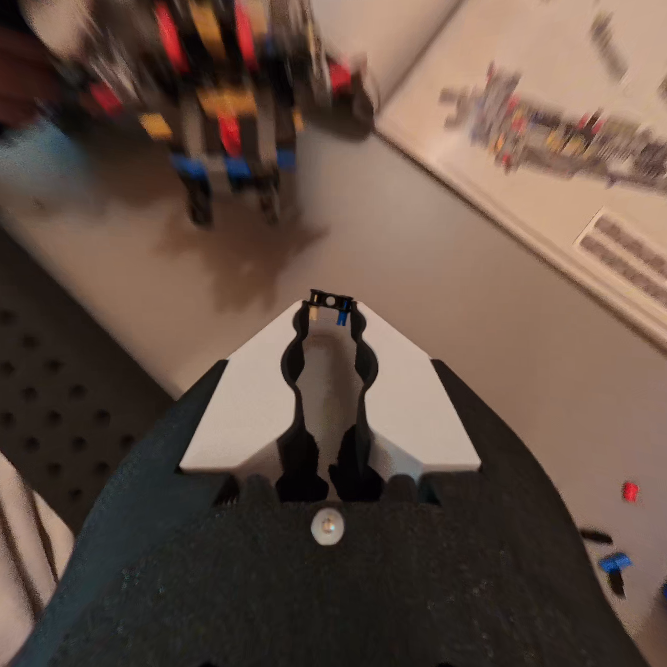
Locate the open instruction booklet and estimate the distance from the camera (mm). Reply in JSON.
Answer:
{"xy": [541, 144], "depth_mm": 178}

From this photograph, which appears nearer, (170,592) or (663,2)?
(170,592)

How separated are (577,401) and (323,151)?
0.761 ft

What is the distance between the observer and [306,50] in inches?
4.04

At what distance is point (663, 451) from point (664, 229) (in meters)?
0.139

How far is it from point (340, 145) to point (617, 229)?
0.184m

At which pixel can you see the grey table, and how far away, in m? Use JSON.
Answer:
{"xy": [415, 281], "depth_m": 0.185}

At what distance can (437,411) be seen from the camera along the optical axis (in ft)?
0.250

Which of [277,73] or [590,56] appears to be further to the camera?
[590,56]

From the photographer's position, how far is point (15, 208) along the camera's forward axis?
0.197 meters

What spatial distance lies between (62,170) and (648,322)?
0.400m

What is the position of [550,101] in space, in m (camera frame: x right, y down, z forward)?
(0.137, -0.147, 0.177)

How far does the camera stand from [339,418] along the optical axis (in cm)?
18.6

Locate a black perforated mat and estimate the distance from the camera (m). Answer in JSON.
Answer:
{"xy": [54, 397], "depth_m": 0.173}

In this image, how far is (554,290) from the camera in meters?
0.181

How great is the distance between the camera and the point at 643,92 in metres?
0.175

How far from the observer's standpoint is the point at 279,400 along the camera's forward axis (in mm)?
79

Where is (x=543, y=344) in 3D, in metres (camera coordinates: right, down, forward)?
(0.136, 0.007, 0.181)

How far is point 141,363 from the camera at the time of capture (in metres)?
0.193

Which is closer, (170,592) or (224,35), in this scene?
(170,592)
